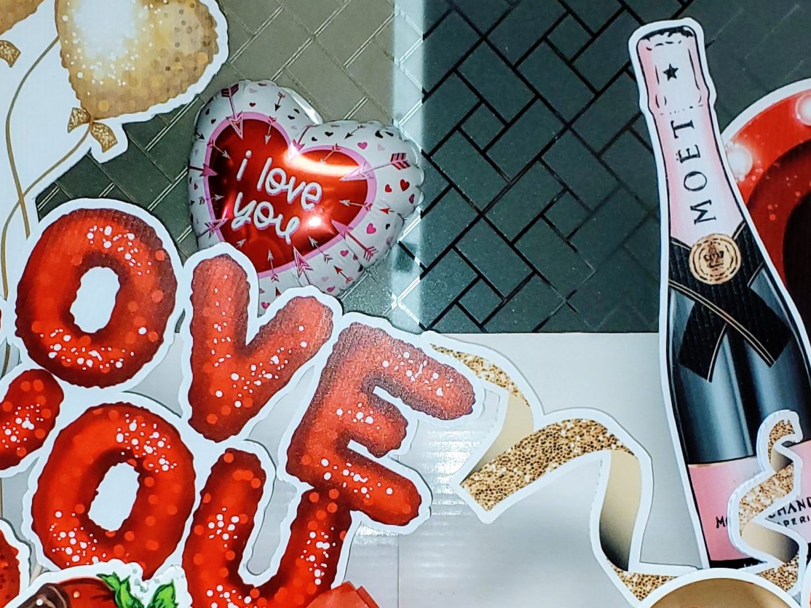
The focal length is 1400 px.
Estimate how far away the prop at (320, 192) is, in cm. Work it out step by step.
Edge pixels: (188, 181), (422, 181)
Physical size ≈ 16.7 cm
Apparent size = 422 − 188 = 234 px
Distance = focal length × physical size / apparent size = 1400 × 16.7 / 234 = 99.9 cm
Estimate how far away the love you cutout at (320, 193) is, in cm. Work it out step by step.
Edge pixels: (188, 191), (419, 191)
Physical size ≈ 16.5 cm
Apparent size = 419 − 188 = 231 px
Distance = focal length × physical size / apparent size = 1400 × 16.5 / 231 = 100.0 cm
